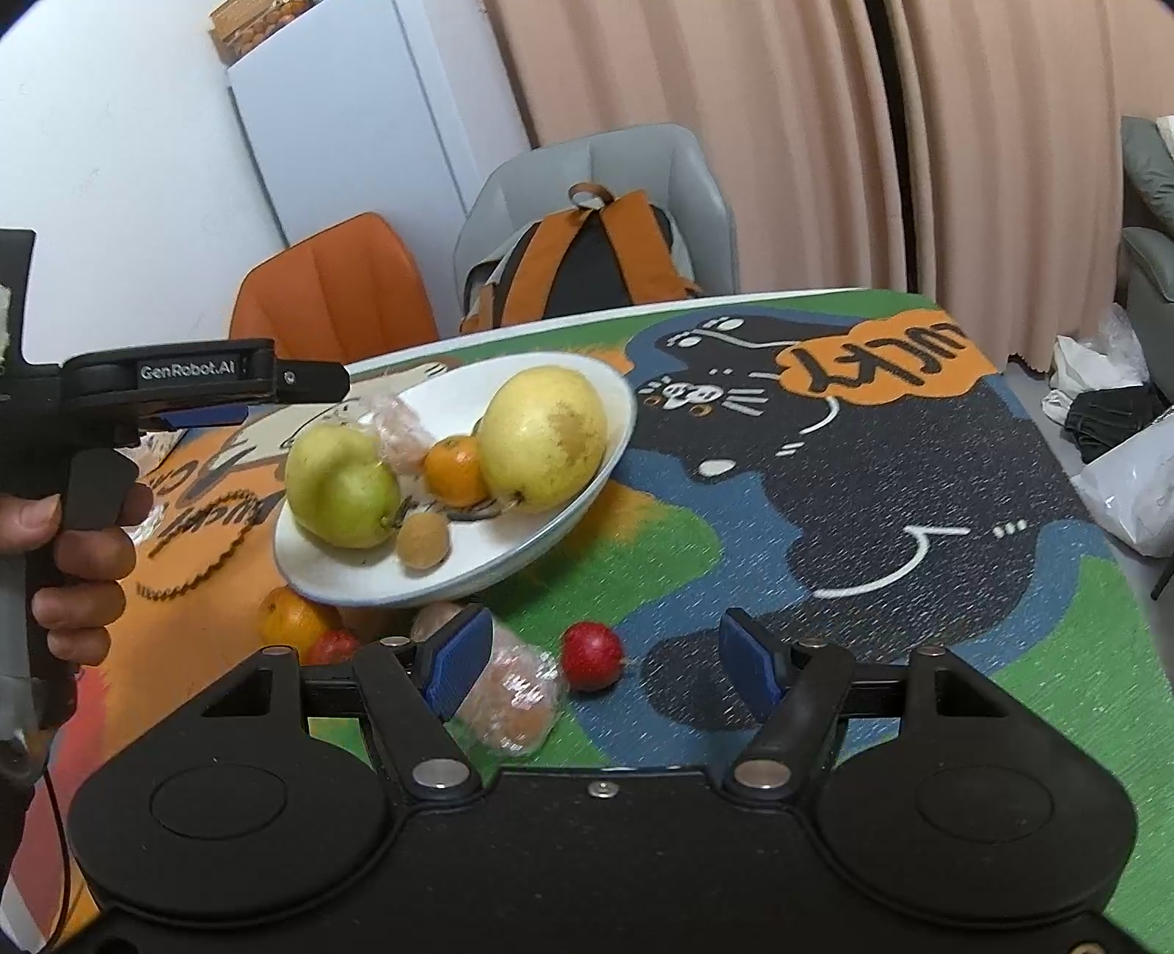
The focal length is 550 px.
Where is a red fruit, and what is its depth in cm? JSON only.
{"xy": [591, 655], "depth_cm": 18.1}
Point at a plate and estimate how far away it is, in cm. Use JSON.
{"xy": [507, 566], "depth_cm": 20.8}
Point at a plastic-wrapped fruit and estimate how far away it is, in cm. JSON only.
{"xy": [514, 701], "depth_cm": 17.3}
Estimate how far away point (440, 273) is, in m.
1.104
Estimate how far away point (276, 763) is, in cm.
5.1
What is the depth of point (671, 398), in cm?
33.8
